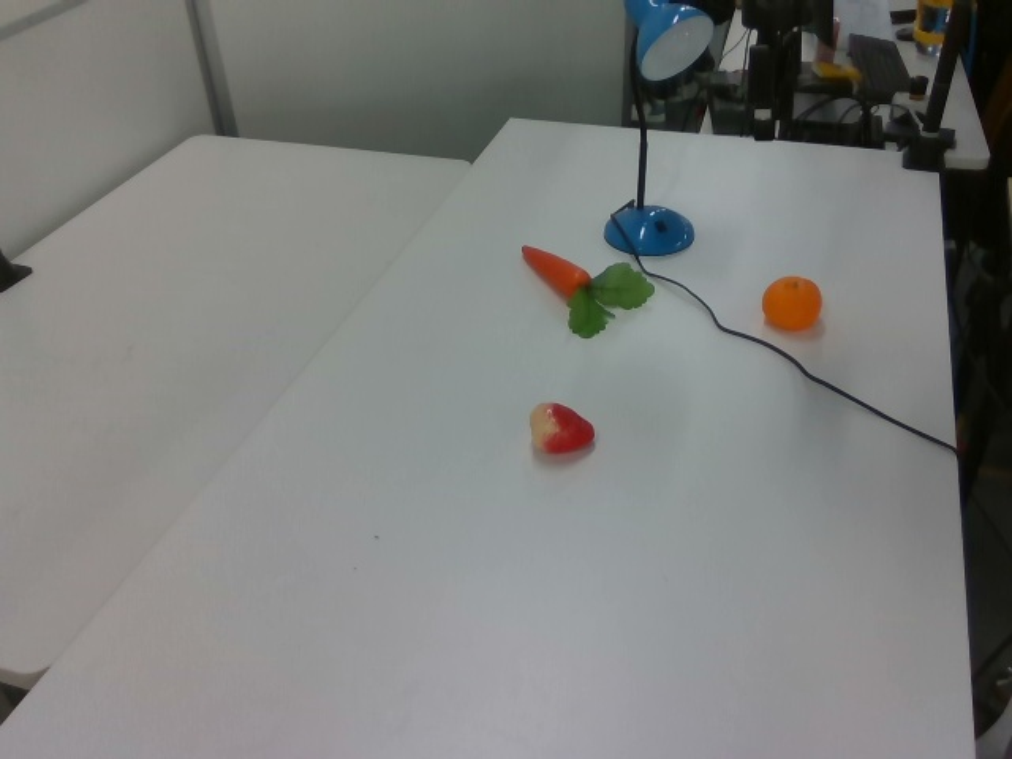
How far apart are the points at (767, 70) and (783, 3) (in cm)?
6.9
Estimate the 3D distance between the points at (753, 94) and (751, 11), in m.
0.085
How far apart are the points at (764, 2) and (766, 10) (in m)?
0.008
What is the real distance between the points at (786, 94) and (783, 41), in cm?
9.2
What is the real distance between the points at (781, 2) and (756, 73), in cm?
7.4
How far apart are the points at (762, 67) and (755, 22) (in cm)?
5.3
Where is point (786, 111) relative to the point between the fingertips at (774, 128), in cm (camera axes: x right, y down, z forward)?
2.2, -2.7, 2.8
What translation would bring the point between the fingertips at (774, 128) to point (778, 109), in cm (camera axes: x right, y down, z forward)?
1.4, -3.0, 3.1
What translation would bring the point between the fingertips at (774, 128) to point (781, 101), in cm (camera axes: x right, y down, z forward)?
1.6, -3.7, 2.5
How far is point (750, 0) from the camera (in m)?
1.002
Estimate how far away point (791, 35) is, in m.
1.050
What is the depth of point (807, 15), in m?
0.999
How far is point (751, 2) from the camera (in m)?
1.001
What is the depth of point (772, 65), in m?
0.985
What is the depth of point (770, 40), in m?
1.005
